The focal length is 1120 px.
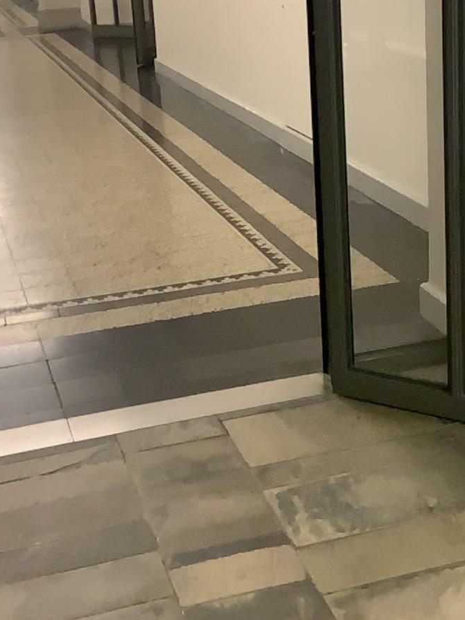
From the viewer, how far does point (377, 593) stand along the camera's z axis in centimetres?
250

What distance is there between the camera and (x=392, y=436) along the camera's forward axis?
10.4ft

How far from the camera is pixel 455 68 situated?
2.94m

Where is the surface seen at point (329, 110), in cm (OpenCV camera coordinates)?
(28, -57, 314)

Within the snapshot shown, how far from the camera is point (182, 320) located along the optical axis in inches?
162

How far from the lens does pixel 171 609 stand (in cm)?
249

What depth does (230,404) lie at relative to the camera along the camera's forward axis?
343cm

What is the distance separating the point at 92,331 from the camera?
4080 mm

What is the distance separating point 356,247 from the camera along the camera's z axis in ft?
12.0

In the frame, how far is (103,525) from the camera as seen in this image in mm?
2824

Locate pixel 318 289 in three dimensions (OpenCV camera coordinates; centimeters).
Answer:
(26, -6, 333)
